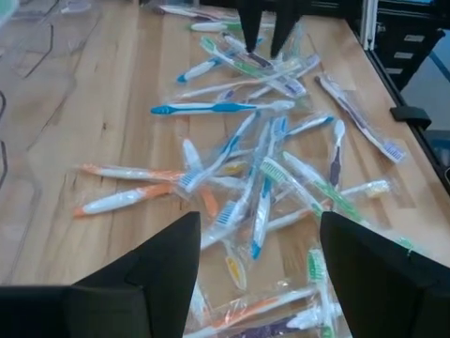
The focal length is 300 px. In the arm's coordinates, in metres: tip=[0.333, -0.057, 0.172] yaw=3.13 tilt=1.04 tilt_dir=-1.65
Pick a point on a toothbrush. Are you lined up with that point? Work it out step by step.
Toothbrush: pixel (387, 146)
Going straight down, the gripper lands at: (226, 336)
Offset right in the image ≈ 0.208 m
Offset up in the image ≈ 0.227 m
Image right, in the arm's axes = (cos(yaw), sin(yaw)) = (cos(3.13), sin(3.13)) = (-1.000, 0.012)
Image up, in the arm's axes = (-sin(yaw), cos(yaw)) = (-0.012, -1.000)
Move = offset right · image right + offset up · image up = 0.208 · (-1.000, 0.012) + 0.227 · (-0.012, -1.000) = (-0.211, -0.225) m
New position = tip + move = (0.333, -0.057) + (-0.211, -0.225) = (0.122, -0.282) m
Length of the move = √((-0.211)² + (-0.225)²) = 0.308 m
Lined up (within 0.02 m)? 0.308 ≥ 0.02, so no
